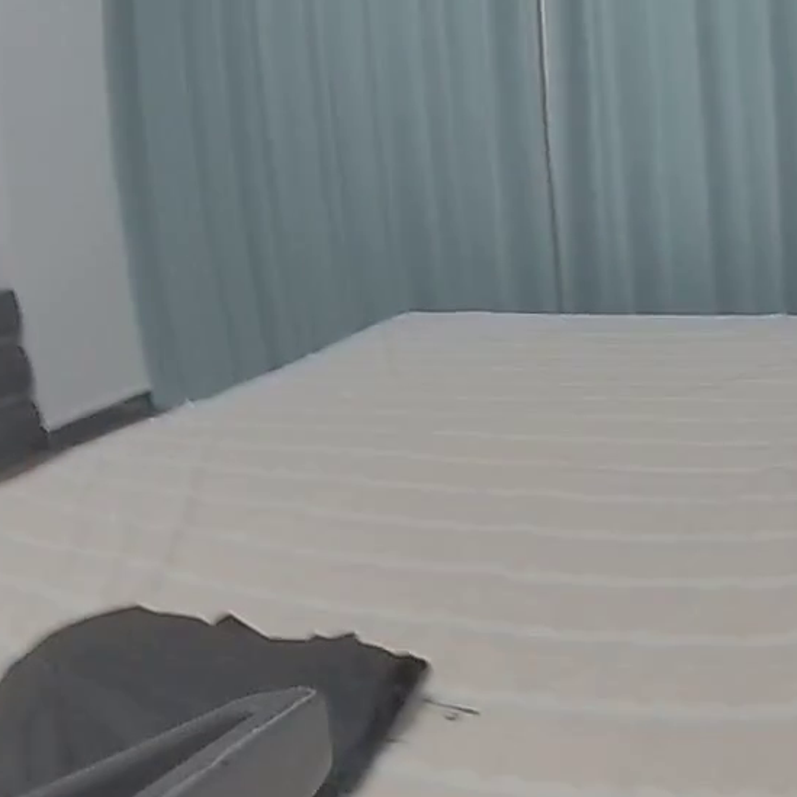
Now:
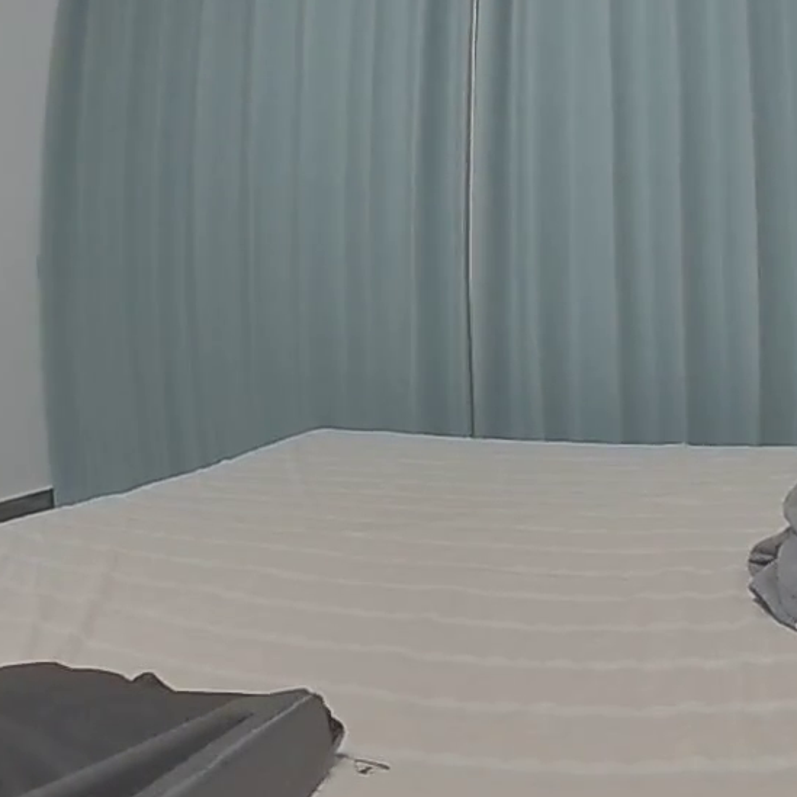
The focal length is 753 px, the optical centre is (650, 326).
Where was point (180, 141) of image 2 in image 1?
[243, 33]
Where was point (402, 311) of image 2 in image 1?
[485, 187]
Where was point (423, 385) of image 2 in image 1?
[513, 262]
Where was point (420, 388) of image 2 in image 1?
[510, 265]
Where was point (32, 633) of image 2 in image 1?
[116, 570]
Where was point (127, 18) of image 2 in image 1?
out of view
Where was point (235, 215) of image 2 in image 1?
[307, 103]
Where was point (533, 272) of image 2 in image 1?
[617, 138]
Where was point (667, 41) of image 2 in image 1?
out of view
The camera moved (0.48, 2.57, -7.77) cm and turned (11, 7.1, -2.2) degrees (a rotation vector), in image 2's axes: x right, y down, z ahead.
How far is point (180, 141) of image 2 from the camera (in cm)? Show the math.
Same point in image 1: (243, 33)
Lens distortion: too large to triangulate
Estimated depth ~ 208.3 cm
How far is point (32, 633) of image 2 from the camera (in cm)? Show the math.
Same point in image 1: (116, 570)
Lens distortion: too large to triangulate
Estimated depth ~ 57.5 cm
